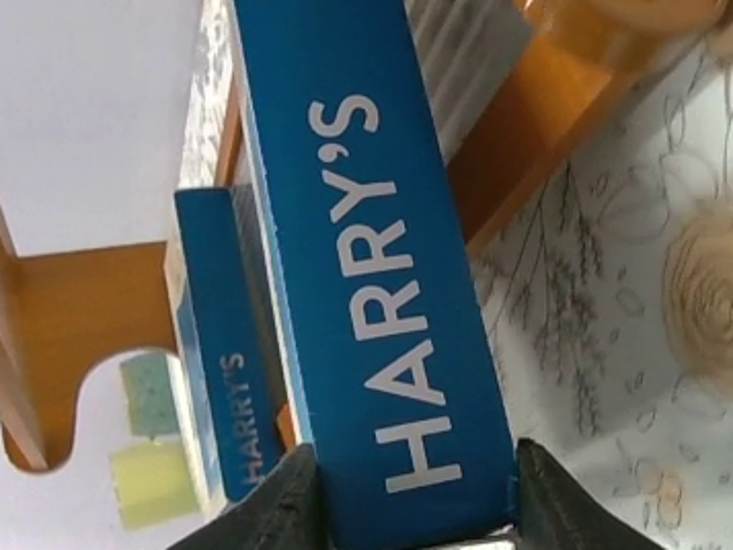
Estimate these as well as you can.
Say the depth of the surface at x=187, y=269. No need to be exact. roughly 19 inches
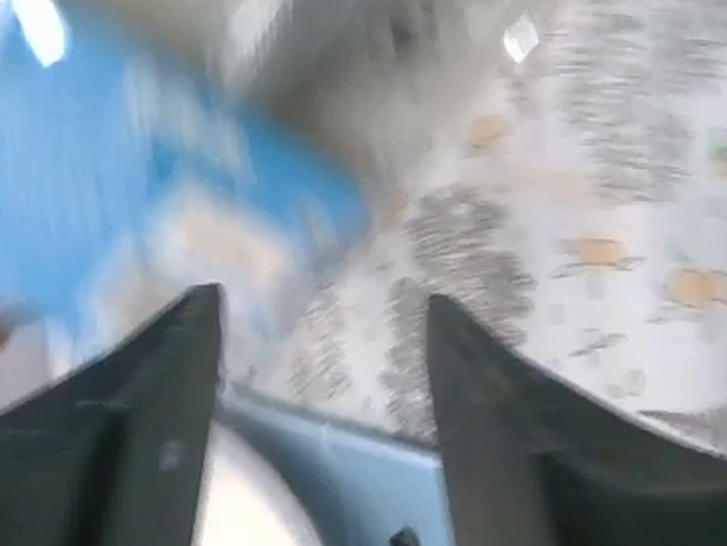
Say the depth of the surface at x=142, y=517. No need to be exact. roughly 4 inches
